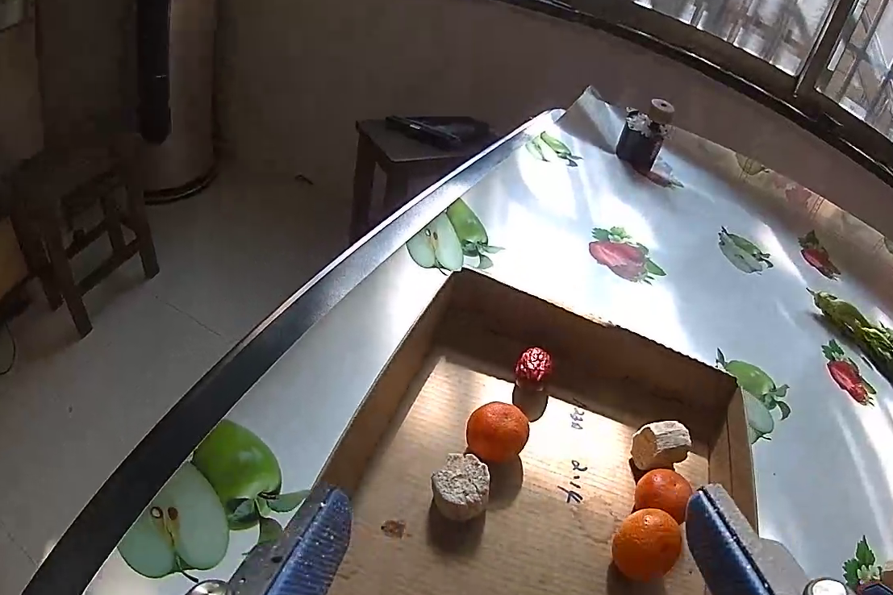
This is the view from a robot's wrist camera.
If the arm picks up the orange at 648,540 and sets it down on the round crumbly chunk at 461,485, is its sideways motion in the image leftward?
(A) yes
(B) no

(A)

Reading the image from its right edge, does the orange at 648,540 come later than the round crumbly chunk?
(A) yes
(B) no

(B)

